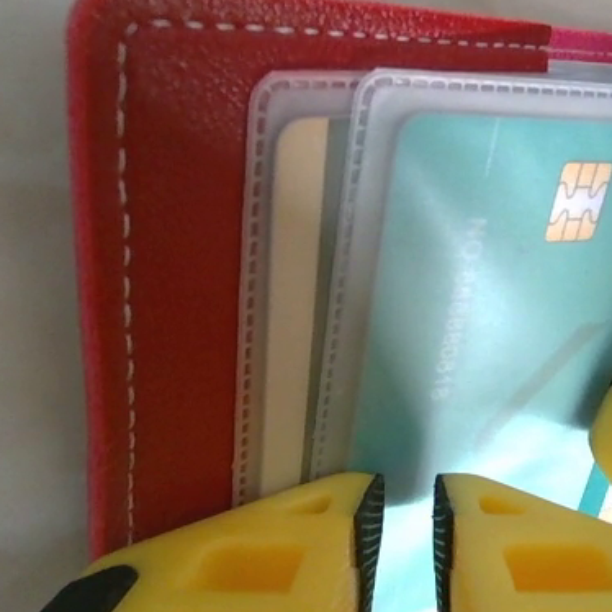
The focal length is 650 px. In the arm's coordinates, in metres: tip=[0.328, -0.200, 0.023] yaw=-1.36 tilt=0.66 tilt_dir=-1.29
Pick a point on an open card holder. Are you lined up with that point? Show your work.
Open card holder: pixel (164, 197)
Spot straight below the gripper: (402, 500)
Gap right in the image ~ -0.028 m
Gap up in the image ~ 0.051 m
Image right, in the arm's axes = (cos(yaw), sin(yaw)) = (cos(-1.36), sin(-1.36)) = (0.209, -0.978)
Image up, in the arm's axes = (-sin(yaw), cos(yaw)) = (0.978, 0.209)
Move = gap right * image right + gap up * image up = -0.028 * (0.209, -0.978) + 0.051 * (0.978, 0.209) = (0.044, 0.038) m
New position = tip + move = (0.328, -0.200) + (0.044, 0.038) = (0.372, -0.162) m
Distance to move = sqrt(0.044**2 + 0.038**2) = 0.058 m
Lined up (within 0.02 m)? 0.058 >= 0.02, so no
